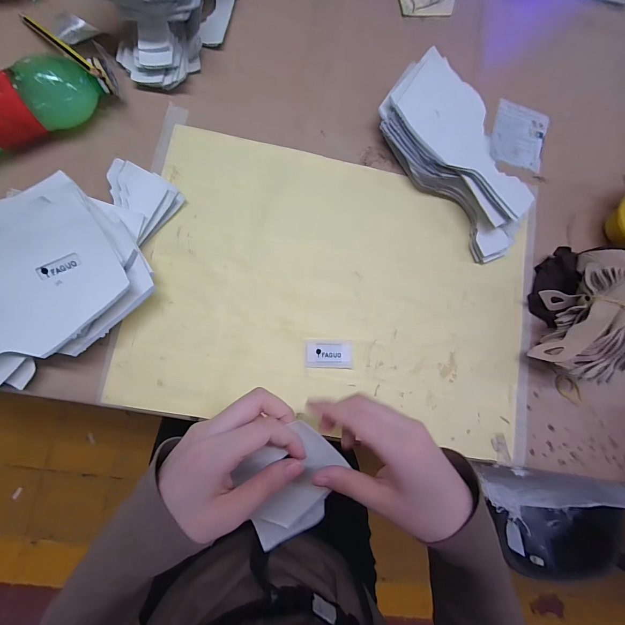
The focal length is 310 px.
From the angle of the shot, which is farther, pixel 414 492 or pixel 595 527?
pixel 595 527

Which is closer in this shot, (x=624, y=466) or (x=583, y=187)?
(x=624, y=466)

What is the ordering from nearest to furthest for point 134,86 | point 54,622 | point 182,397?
point 54,622 → point 182,397 → point 134,86

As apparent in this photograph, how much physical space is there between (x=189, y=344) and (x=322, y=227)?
0.199 m

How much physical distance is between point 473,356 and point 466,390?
40 millimetres

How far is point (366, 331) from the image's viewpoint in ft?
1.152

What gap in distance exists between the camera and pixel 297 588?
35.8 centimetres

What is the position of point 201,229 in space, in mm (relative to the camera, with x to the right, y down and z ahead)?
(-123, -92, 345)

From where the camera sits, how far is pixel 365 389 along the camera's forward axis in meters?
0.342

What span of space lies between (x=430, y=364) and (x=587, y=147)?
374 mm

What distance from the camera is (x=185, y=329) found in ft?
1.081

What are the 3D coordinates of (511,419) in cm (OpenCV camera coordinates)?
(22.6, 12.2, 35.4)

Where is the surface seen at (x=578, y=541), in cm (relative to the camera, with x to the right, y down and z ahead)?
(69.2, 59.7, 81.0)

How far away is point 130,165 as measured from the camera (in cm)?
32.6

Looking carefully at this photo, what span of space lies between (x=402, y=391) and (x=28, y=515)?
1.141 meters

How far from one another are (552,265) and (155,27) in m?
0.518

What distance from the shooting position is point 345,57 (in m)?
0.389

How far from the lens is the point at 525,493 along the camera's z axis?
1.862ft

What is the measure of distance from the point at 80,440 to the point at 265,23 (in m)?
1.088

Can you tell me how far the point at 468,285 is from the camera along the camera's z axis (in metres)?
0.372

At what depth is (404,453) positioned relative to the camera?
0.219m

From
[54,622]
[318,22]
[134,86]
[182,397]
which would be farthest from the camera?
[318,22]
